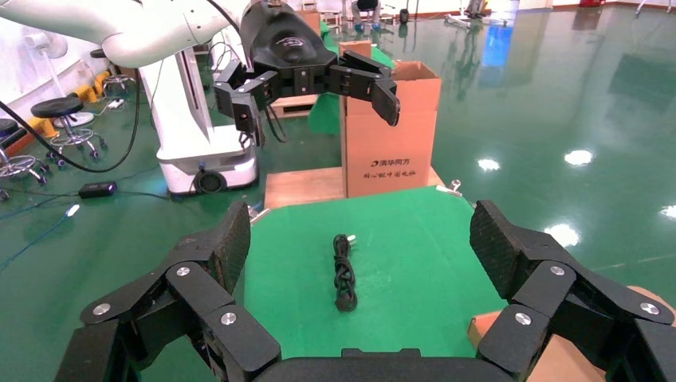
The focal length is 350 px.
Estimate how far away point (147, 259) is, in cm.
174.9
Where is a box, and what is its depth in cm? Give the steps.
Position in the image: (386, 150)
Edges: (341, 129), (434, 129)
Span in the image = 434 - 341 = 93 px
Actual span ≈ 41.6 cm
Distance from the camera = focal length * actual span / span in the image = 350 * 41.6 / 93 = 156.6 cm
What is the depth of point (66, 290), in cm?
159.5
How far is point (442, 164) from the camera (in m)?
2.082
